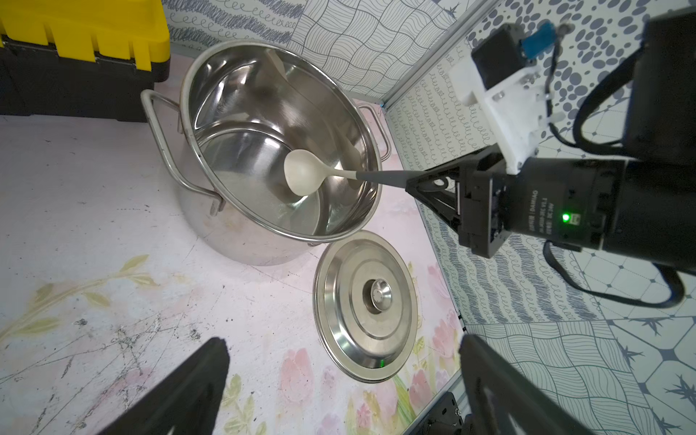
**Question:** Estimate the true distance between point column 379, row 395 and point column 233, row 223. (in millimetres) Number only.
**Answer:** 386

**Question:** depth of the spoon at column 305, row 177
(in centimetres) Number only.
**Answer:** 43.2

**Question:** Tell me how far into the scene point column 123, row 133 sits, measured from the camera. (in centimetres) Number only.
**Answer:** 34.2

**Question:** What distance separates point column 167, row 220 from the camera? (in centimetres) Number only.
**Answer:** 33.7

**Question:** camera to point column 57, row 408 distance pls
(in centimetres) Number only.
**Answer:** 23.3

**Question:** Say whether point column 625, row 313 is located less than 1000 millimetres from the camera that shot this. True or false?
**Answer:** True.

